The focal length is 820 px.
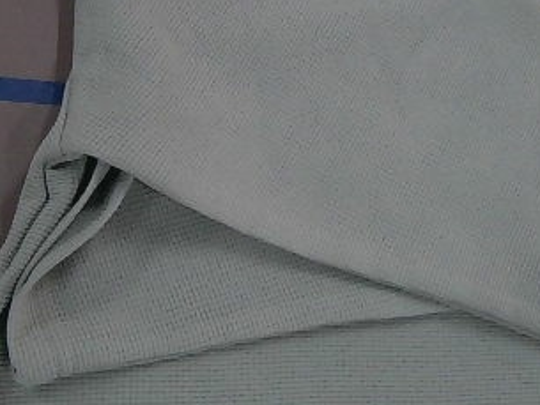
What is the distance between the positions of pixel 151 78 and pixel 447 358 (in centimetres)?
16.6

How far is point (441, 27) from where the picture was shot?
1.231ft

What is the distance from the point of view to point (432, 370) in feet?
1.120

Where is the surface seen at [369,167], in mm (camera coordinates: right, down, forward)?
(42, -15, 349)

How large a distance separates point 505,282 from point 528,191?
0.043 meters

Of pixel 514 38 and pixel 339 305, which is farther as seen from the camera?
pixel 514 38

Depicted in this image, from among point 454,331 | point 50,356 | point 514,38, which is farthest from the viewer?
point 514,38

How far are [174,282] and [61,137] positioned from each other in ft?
0.232

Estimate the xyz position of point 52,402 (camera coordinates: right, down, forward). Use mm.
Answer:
(-79, 73, 305)

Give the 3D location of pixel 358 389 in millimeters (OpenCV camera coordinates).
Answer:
(35, 74, 333)

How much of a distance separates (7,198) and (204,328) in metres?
0.091

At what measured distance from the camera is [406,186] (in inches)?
13.86

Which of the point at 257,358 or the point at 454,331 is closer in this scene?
the point at 257,358

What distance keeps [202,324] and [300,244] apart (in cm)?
5.0

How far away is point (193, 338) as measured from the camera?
1.046ft

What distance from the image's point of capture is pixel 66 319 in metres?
0.305

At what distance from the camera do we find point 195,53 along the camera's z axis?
0.342 meters

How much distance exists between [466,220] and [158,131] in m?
0.137

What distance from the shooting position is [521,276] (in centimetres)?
35.6

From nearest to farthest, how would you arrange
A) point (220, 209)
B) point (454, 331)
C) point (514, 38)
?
point (220, 209) → point (454, 331) → point (514, 38)

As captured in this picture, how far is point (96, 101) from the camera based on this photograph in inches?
12.39

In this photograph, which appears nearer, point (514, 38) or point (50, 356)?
point (50, 356)

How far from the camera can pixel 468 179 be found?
0.360 meters
